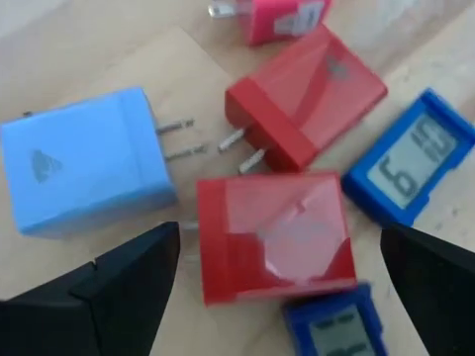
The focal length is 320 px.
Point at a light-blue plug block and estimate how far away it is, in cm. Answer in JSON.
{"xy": [84, 157], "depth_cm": 11.3}
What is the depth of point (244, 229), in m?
0.111
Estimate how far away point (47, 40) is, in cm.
16.0
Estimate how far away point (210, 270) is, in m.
0.107
